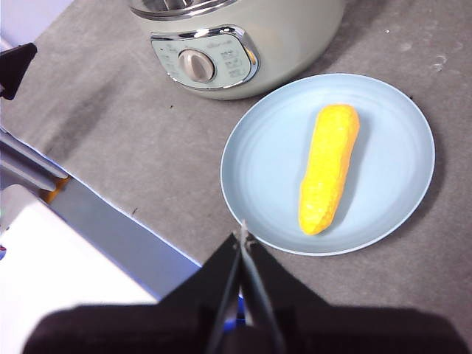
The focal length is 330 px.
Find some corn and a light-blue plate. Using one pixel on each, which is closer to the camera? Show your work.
Corn: pixel (336, 128), depth ≈ 30.5 cm
Light-blue plate: pixel (268, 145), depth ≈ 36.9 cm
Comparison: 30.5 < 36.9
Closer: corn
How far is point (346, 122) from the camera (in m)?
0.31
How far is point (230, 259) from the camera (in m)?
0.10
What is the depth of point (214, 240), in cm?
34.2
